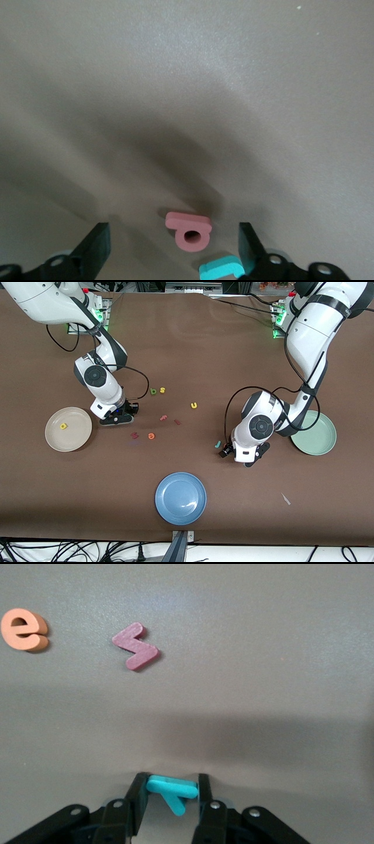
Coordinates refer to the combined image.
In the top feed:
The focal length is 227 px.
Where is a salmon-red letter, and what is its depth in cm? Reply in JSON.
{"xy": [188, 230], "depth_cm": 15.6}
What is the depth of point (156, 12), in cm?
13.1
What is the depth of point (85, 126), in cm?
14.5
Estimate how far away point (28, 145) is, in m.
0.148
